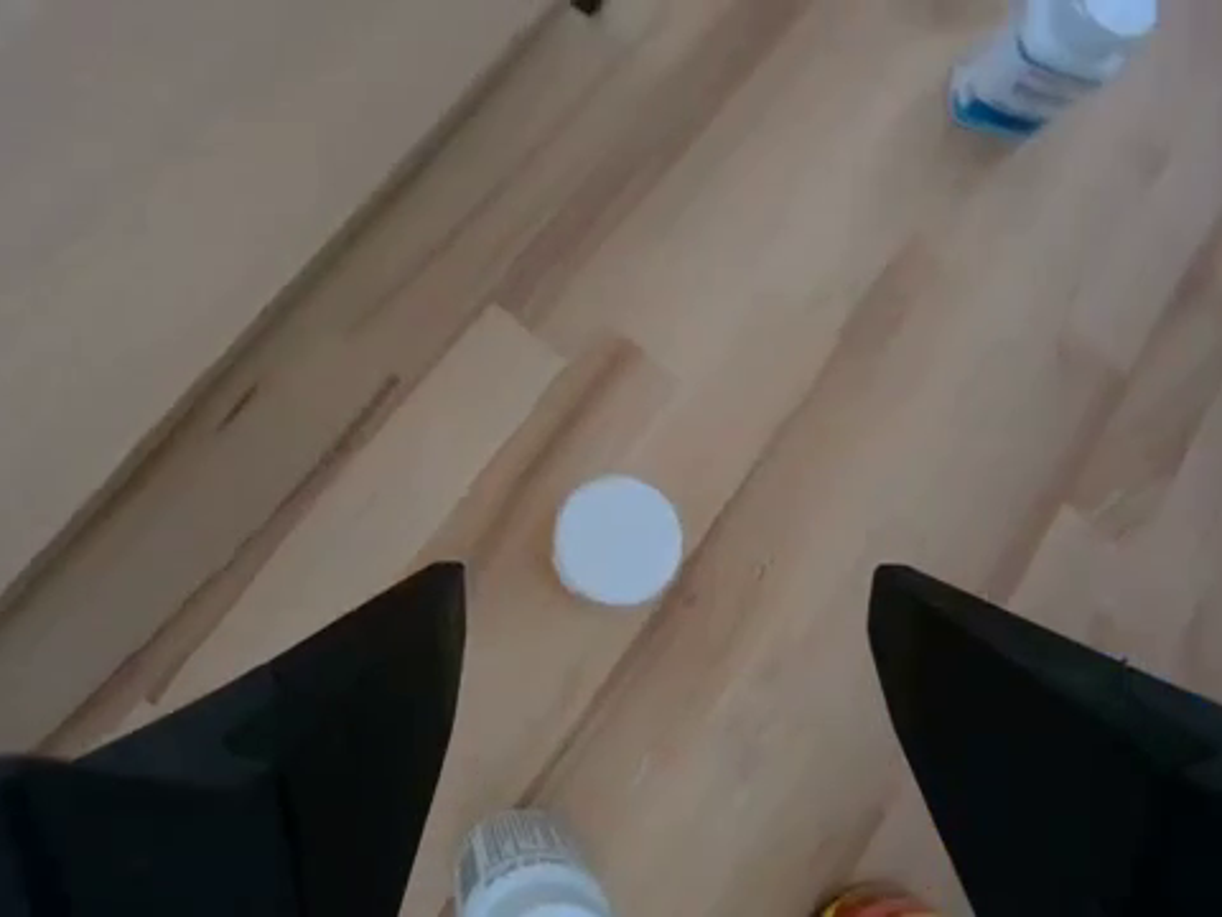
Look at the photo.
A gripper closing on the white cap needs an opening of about 45 mm.
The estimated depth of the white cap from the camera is 284 mm.
